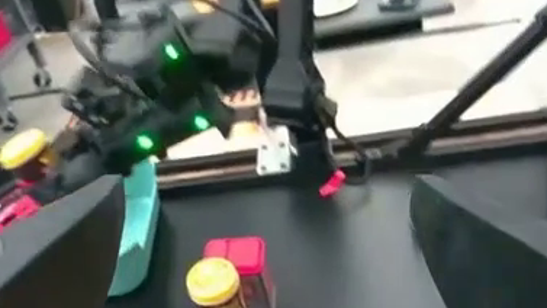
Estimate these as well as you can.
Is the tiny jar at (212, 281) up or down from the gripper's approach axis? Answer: down
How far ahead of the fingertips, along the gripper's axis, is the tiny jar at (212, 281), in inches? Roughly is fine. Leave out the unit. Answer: 11
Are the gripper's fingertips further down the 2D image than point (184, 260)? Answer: no
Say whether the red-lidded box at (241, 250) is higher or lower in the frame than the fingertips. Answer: lower
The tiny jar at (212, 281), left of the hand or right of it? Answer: left
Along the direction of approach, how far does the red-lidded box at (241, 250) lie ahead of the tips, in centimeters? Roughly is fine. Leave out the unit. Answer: 33
